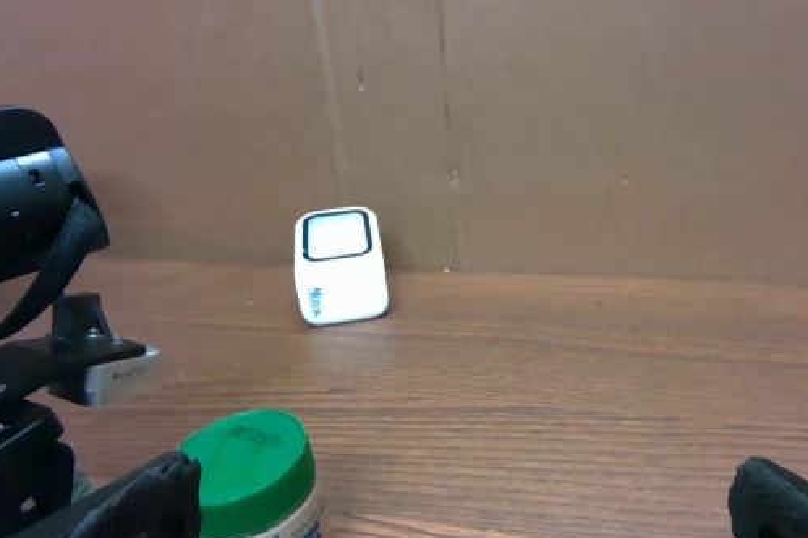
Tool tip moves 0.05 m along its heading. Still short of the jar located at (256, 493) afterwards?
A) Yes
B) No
A
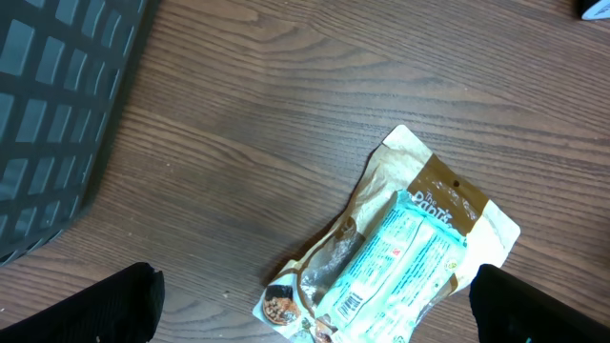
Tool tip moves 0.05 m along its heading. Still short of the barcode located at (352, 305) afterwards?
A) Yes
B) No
A
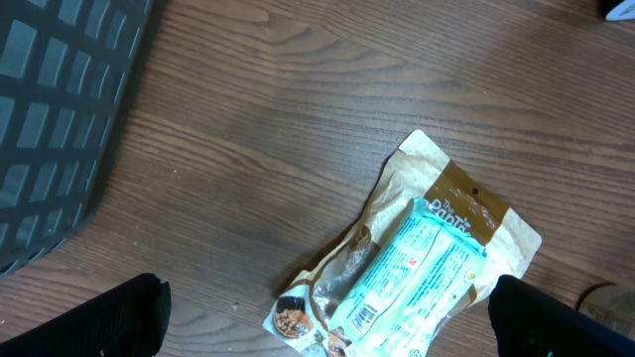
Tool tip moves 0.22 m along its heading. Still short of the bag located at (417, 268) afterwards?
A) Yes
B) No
B
